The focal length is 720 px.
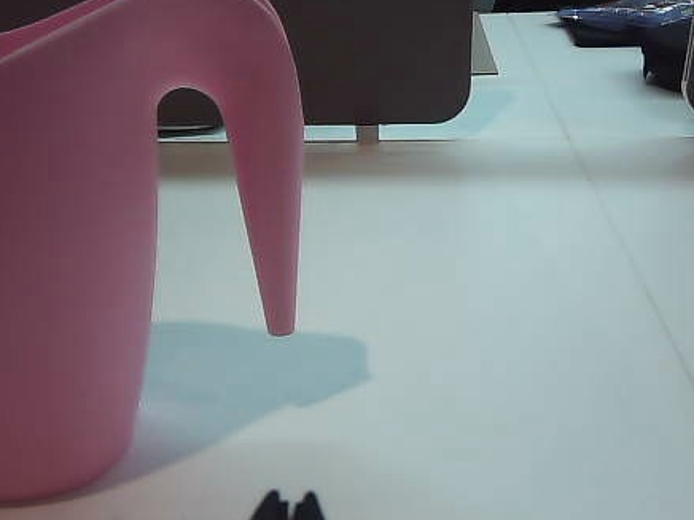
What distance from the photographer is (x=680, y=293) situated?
1.485ft

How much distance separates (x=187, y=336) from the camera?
0.44 m

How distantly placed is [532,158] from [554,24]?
67.7 cm

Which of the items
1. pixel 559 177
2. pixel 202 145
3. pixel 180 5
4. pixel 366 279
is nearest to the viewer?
pixel 180 5

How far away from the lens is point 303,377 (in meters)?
0.39

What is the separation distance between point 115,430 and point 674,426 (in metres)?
0.26

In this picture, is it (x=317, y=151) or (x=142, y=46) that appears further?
(x=317, y=151)

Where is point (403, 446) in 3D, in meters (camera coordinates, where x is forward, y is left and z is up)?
(0.343, -0.027, -0.088)

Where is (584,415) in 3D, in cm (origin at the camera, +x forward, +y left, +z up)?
(35.6, -11.7, -7.7)

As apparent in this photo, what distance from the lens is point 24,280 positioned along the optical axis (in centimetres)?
25.9

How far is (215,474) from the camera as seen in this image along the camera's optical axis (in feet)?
1.09

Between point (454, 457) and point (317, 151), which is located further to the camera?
point (317, 151)

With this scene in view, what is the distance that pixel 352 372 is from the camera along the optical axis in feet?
1.30

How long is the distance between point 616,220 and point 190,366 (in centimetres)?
33.9

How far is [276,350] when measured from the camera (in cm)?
41.8

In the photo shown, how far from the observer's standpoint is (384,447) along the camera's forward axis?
343 millimetres

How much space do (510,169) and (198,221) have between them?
0.28 metres

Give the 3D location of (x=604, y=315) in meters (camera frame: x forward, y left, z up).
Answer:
(0.434, -0.155, -0.034)

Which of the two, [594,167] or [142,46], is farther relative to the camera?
[594,167]

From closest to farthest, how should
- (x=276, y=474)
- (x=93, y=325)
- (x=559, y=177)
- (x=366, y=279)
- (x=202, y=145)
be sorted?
(x=93, y=325) < (x=276, y=474) < (x=366, y=279) < (x=559, y=177) < (x=202, y=145)

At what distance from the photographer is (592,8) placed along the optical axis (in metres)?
1.17

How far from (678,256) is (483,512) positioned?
0.28 m

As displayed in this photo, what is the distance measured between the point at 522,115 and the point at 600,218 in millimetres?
275
